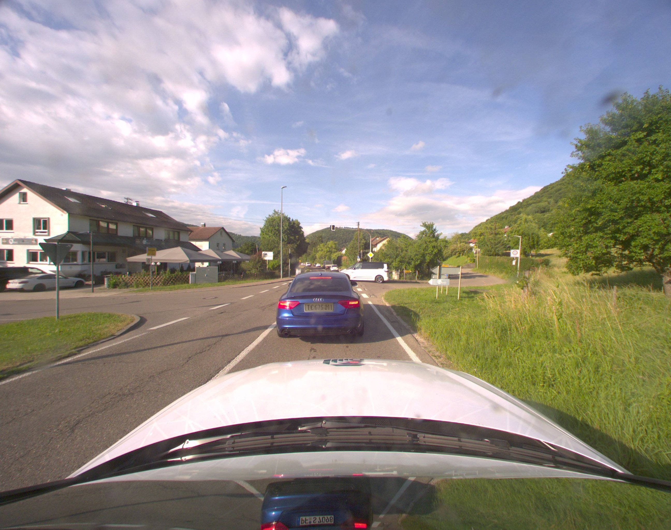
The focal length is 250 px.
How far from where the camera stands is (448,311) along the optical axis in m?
8.02

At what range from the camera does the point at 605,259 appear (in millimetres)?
10688

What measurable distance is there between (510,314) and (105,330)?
9.78m

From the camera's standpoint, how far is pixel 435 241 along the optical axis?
1081 inches

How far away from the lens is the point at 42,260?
25.2m

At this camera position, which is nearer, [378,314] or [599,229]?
[378,314]

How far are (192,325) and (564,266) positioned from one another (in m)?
14.4

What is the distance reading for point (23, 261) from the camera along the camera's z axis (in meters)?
25.2

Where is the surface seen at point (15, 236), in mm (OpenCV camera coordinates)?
(-32611, -2730, 25248)

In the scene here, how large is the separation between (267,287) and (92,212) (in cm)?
2336

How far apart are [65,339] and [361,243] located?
49.1 metres

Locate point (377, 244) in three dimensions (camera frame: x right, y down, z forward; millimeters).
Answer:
(11949, -5965, 79863)

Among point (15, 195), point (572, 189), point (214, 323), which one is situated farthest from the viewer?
point (15, 195)

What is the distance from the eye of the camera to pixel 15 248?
2527 cm

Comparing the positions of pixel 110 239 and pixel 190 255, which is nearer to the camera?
pixel 190 255

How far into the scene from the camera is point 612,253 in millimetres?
10606

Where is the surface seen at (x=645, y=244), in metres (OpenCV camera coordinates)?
(11.89, -0.72, 9.78)

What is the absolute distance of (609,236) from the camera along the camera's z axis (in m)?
9.36

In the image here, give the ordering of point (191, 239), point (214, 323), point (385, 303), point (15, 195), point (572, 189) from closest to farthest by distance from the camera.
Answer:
point (214, 323) → point (385, 303) → point (572, 189) → point (15, 195) → point (191, 239)

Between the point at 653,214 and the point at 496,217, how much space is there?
134 ft

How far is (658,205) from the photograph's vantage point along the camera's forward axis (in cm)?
920

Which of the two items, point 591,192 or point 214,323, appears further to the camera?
point 591,192

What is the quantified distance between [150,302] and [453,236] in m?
79.8
